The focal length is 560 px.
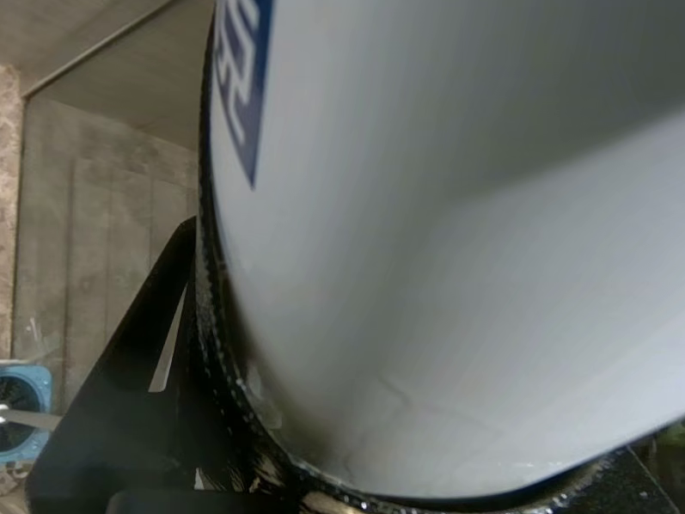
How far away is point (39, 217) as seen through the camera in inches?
30.60

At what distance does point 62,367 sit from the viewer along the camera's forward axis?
0.77m

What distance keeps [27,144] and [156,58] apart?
0.25 meters

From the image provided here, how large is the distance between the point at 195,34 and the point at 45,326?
46.7 centimetres

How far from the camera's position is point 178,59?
0.72 m

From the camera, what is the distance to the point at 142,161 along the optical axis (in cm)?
97.4

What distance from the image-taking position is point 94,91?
0.80 meters

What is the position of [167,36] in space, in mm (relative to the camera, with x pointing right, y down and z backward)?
(-219, -275, -665)

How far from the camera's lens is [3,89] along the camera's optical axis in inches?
29.14

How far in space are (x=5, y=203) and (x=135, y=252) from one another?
24.8 centimetres

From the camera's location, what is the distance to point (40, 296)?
759mm

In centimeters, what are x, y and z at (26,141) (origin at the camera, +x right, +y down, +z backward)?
(-47.2, -17.3, -76.8)

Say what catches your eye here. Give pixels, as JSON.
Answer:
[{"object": "white bottle", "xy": [491, 253]}]

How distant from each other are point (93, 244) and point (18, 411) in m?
0.36

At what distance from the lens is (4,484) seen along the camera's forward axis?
0.67 metres
